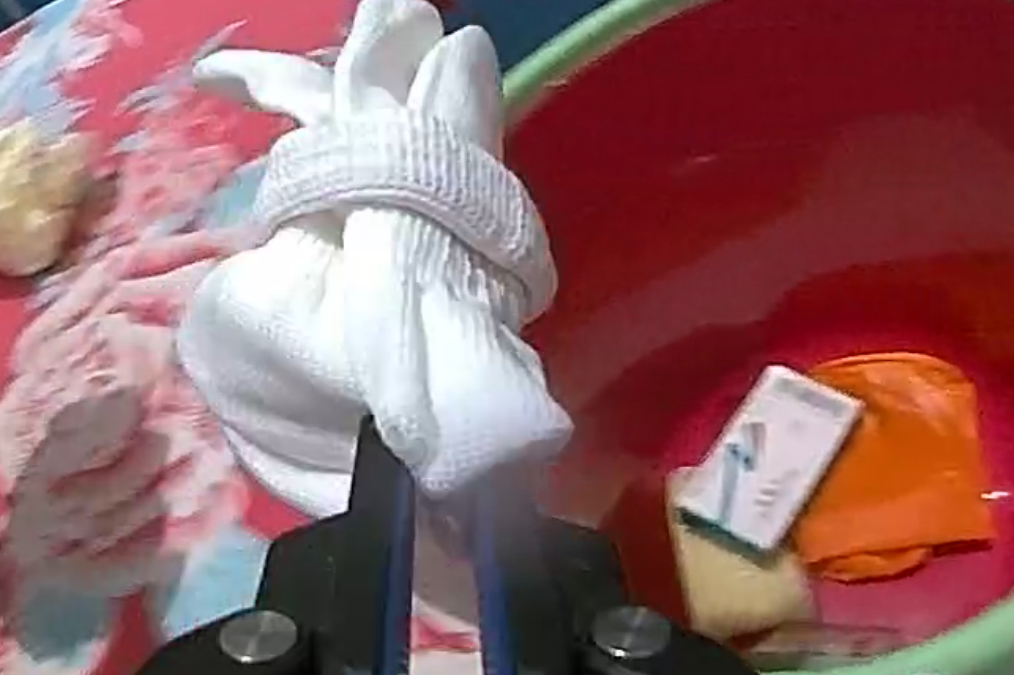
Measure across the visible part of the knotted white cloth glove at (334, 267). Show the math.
Real span ≈ 5.1 cm
Edges: (187, 309), (537, 211)
Span in the image = √((537 - 187)² + (309 - 211)²) = 363 px
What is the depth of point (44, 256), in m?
0.290
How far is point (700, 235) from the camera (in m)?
0.395
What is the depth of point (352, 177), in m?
0.126
